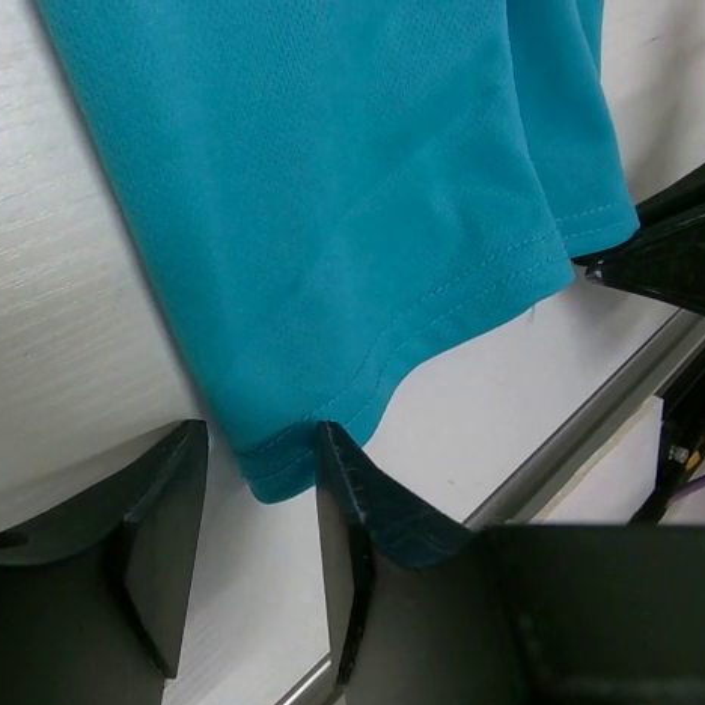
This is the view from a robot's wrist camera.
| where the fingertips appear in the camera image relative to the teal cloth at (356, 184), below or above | Below. |
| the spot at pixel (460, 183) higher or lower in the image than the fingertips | Higher. |
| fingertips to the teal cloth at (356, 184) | 0.07 m. |
